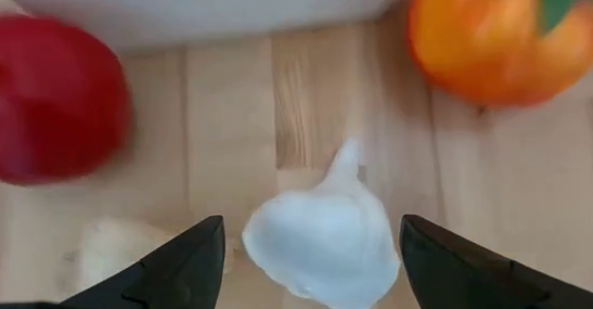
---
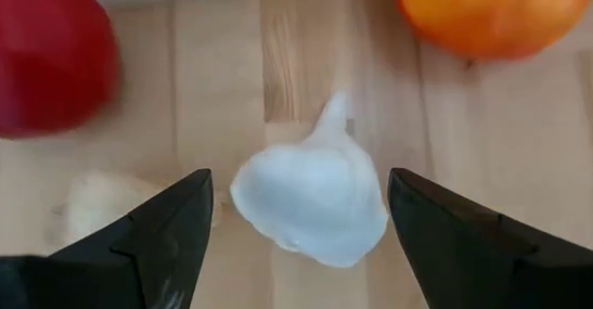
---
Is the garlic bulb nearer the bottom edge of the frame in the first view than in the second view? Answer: yes
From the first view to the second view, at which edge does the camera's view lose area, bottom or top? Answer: top
